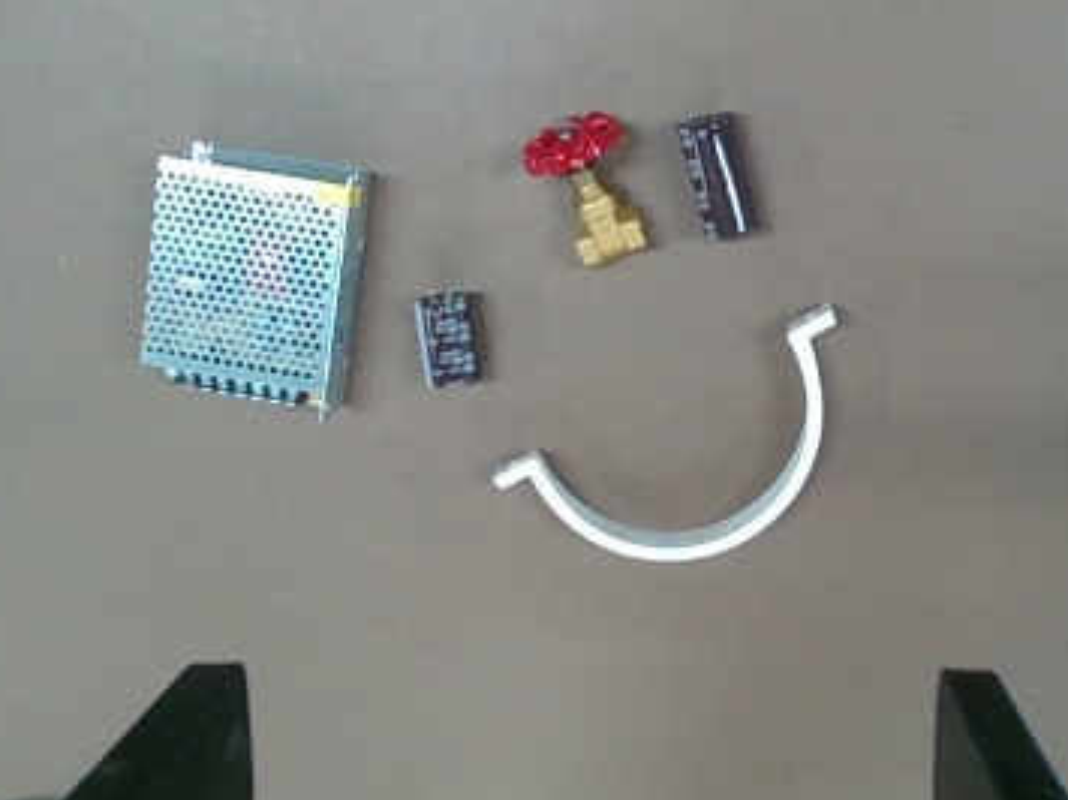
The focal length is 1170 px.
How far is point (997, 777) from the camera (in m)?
0.122
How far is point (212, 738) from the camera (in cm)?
13.8
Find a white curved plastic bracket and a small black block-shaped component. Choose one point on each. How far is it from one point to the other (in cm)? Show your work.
White curved plastic bracket: at (606, 533), depth ≈ 62.0 cm
Small black block-shaped component: at (452, 311), depth ≈ 60.1 cm
Offset across the image ≈ 14.2 cm
Depth offset = 62.0 − 60.1 = 1.9 cm
Total distance = √(offset across the image² + depth offset²) = √(14.2² + 1.9²) = 14.3 cm
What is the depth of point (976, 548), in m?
0.634
